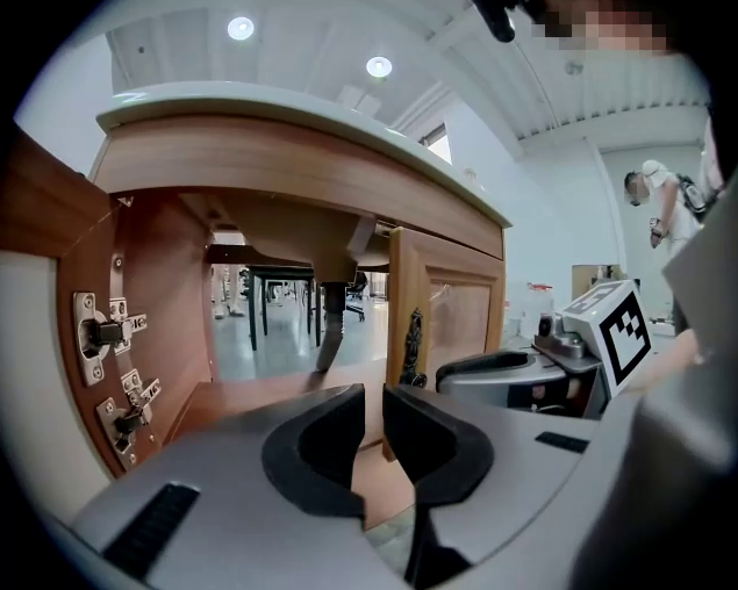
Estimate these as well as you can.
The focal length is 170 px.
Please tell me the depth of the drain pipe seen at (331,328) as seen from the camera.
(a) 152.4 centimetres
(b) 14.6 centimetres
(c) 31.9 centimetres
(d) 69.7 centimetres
(c) 31.9 centimetres
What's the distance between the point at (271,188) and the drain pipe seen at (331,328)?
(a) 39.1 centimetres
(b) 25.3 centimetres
(b) 25.3 centimetres
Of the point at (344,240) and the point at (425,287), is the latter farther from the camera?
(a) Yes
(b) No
(b) No
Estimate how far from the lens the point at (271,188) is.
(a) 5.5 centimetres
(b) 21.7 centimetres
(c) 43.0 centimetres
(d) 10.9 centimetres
(d) 10.9 centimetres
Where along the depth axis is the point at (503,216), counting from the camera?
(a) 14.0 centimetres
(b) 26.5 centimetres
(b) 26.5 centimetres
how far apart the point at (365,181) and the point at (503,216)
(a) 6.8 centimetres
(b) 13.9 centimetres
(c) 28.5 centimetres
(c) 28.5 centimetres
